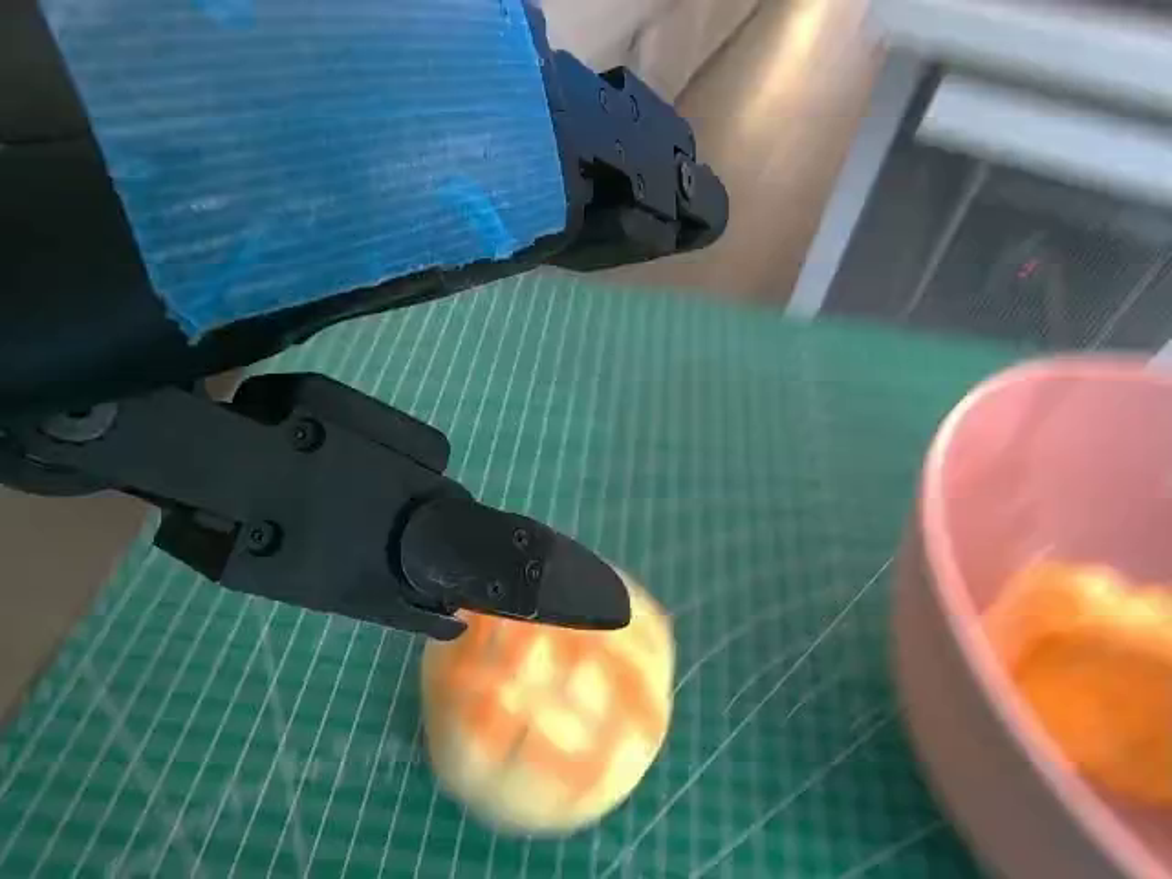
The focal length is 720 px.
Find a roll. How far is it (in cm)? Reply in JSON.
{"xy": [544, 726], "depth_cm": 18.3}
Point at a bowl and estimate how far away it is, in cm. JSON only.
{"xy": [954, 603], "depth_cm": 15.8}
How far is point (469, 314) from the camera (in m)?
0.37
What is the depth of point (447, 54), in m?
0.07
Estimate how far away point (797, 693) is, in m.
0.25
